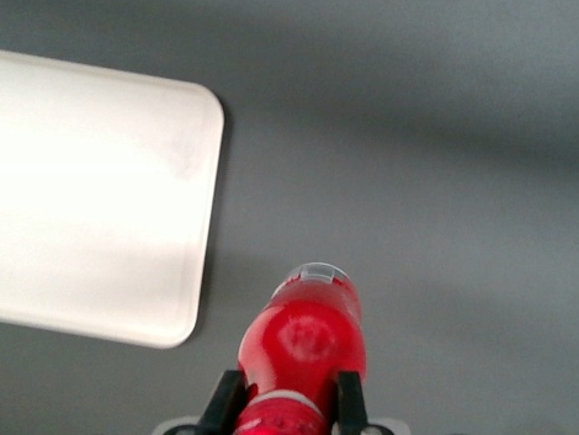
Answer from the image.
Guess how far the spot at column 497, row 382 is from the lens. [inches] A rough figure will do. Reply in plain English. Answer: The estimated depth of the spot at column 497, row 382 from the camera is 19 in.
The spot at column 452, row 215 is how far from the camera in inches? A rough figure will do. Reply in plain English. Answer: The estimated depth of the spot at column 452, row 215 from the camera is 19 in.
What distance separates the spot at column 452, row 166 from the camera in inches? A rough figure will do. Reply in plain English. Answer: The distance between the camera and the spot at column 452, row 166 comes out to 19 in.
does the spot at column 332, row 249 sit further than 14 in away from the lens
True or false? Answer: true
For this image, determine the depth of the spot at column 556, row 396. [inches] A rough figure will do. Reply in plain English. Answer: Measured from the camera, the spot at column 556, row 396 is 19 in away.
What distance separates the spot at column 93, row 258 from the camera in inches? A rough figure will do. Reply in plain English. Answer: The distance between the camera and the spot at column 93, row 258 comes out to 20 in.
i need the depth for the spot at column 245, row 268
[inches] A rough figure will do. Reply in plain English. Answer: The distance between the lens and the spot at column 245, row 268 is 19 in.
